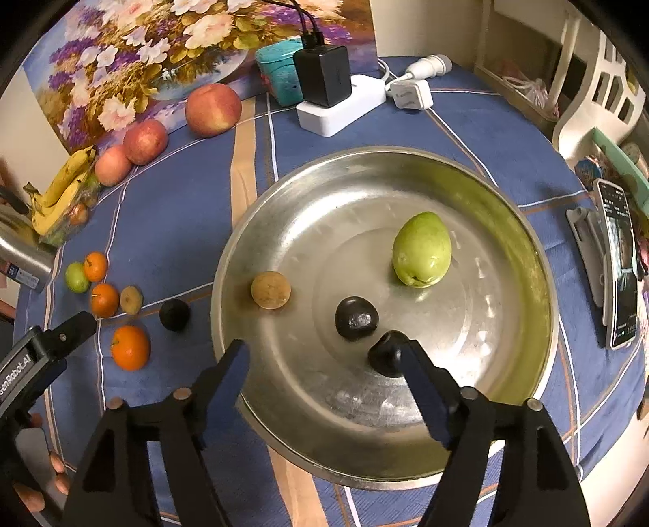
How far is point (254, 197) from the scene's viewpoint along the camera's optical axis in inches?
8.35

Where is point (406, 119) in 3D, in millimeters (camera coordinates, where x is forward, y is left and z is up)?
(237, -98, 187)

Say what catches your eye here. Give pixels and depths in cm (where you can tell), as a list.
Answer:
- green fruit (422,250): 13.9 cm
- power strip (340,111): 22.1 cm
- stand (589,257)
- tan round fruit (270,290): 15.6 cm
- steel bowl (527,251): 13.7 cm

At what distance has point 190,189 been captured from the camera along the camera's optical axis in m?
0.235

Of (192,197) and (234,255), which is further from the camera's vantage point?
(192,197)

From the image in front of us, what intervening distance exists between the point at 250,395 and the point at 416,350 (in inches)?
3.76

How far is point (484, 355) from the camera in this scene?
141 mm

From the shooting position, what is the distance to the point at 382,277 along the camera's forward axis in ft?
0.572

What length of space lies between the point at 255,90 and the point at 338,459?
45.7 centimetres

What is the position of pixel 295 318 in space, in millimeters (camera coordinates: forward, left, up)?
(170, 19, -28)

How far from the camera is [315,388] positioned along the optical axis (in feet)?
0.496

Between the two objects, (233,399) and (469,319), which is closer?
(233,399)

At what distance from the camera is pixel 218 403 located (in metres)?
0.070

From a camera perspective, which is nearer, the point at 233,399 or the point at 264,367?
the point at 233,399

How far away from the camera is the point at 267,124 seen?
26.0cm

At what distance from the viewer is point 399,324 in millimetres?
161

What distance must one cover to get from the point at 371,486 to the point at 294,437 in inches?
2.07

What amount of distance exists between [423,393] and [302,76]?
27.6cm
